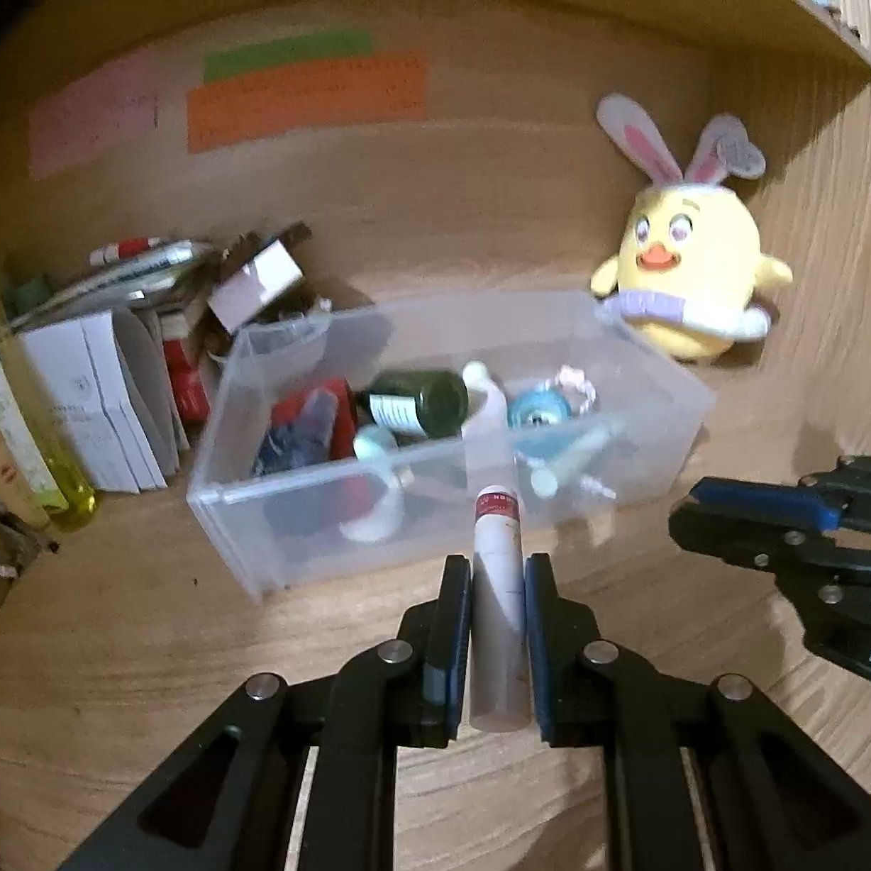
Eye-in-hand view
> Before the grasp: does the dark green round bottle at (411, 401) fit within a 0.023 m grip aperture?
no
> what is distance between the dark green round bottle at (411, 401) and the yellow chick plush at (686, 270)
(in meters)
roughly 0.261 m
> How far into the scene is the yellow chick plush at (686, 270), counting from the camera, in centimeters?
roughly 32.5 cm
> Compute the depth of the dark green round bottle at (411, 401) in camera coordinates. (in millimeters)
roughly 243 mm
